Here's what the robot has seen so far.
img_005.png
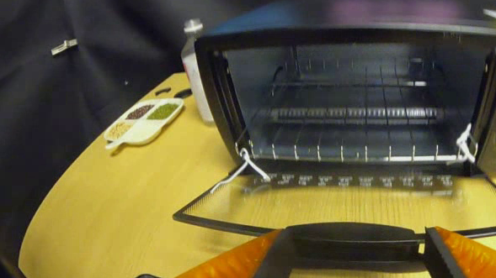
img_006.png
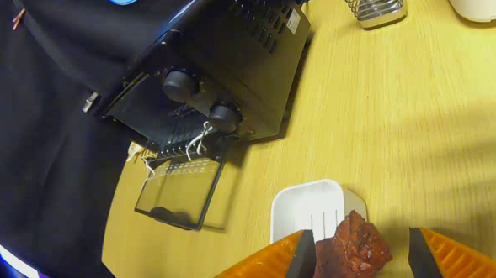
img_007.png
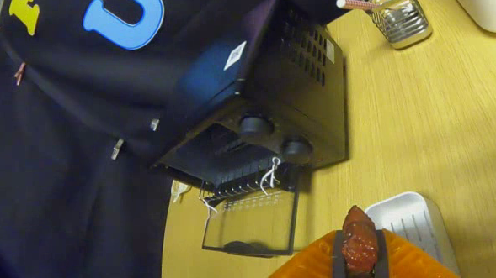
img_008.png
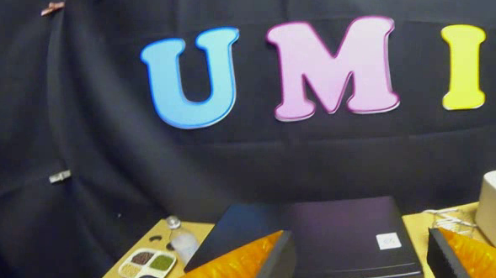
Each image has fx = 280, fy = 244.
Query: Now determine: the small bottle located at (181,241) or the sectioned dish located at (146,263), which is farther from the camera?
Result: the sectioned dish
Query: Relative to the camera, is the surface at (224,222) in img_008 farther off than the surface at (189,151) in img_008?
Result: no
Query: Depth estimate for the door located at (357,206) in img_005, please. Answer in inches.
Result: 9.9 inches
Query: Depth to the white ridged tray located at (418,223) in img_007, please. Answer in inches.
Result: 8.5 inches
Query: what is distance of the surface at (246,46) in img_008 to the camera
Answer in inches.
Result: 29.8 inches
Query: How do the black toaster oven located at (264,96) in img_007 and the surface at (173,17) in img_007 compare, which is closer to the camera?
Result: the black toaster oven located at (264,96) in img_007
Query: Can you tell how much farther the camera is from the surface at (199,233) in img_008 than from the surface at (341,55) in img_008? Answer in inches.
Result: 5.6 inches
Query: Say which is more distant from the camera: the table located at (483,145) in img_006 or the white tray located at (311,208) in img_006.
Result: the white tray
